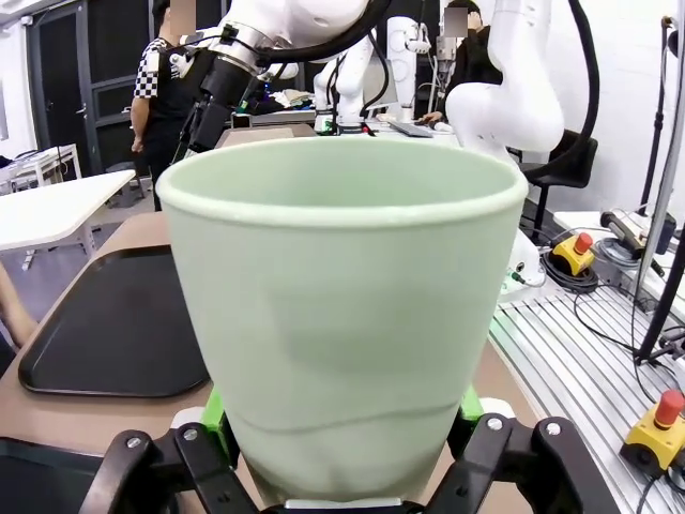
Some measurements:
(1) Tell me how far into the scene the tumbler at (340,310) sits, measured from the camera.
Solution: around 0.06 m
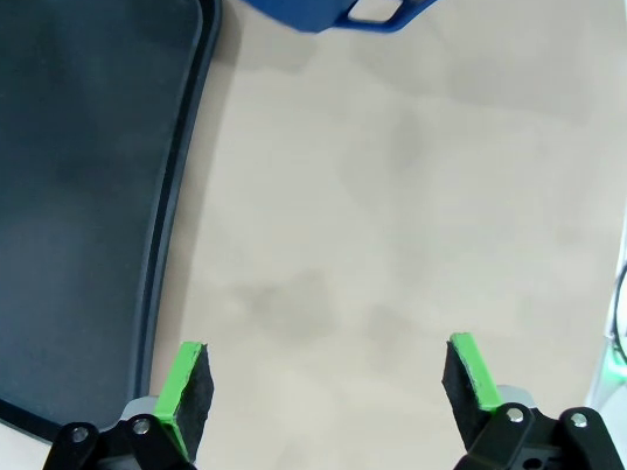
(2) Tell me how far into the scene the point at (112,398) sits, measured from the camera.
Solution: around 0.24 m
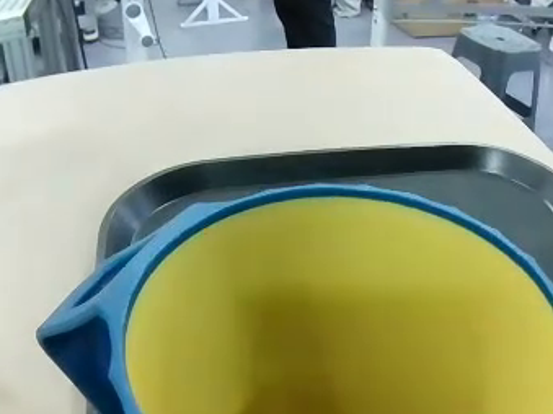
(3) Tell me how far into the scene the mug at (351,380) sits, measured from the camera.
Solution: around 0.14 m
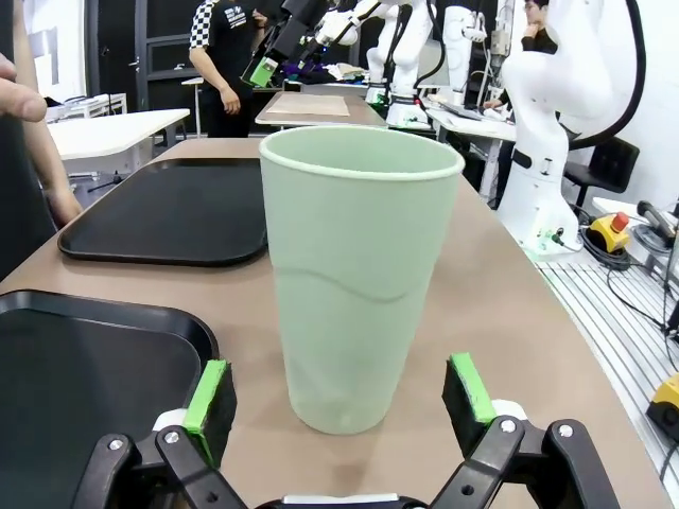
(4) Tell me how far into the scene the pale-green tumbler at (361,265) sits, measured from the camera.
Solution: around 0.14 m
